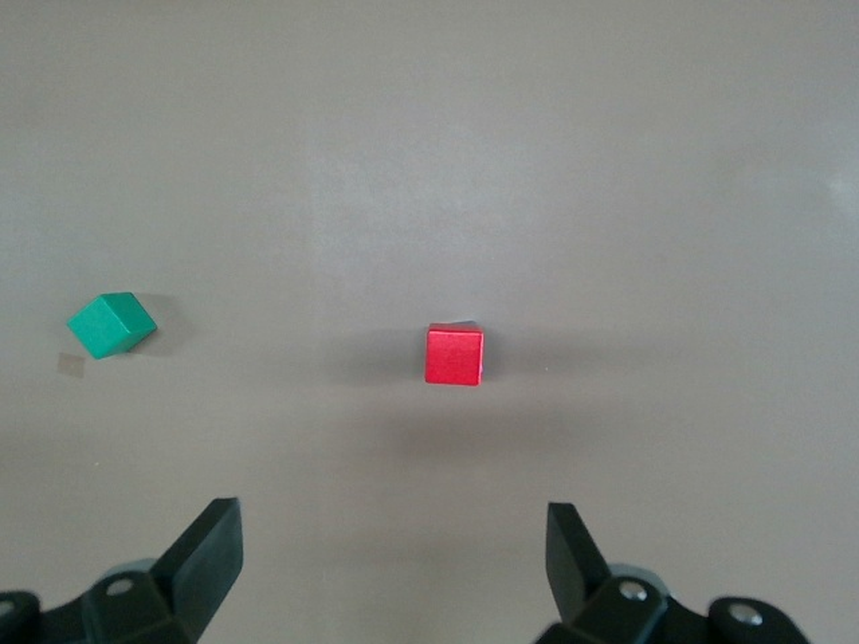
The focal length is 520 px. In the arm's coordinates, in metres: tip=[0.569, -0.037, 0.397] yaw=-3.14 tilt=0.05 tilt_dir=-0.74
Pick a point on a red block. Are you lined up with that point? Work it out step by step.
Red block: pixel (454, 345)
Going straight down, the gripper lands at: (429, 361)
Gap right in the picture: about 0.022 m
Gap up in the picture: about 0.015 m
Picture right, in the arm's axes = (cos(yaw), sin(yaw)) = (cos(-3.14), sin(-3.14)) = (-1.000, -0.002)
Picture up, in the arm's axes = (-sin(yaw), cos(yaw)) = (0.002, -1.000)
Move = gap right * picture right + gap up * picture up = 0.022 * (-1.000, -0.002) + 0.015 * (0.002, -1.000) = (-0.022, -0.015) m
Target = tip + move = (0.569, -0.037) + (-0.022, -0.015) = (0.547, -0.052) m
Distance to move = sqrt((-0.022)^2 + (-0.015)^2) = 0.027 m
Lined up (within 0.02 m)? 0.027 >= 0.02, so no
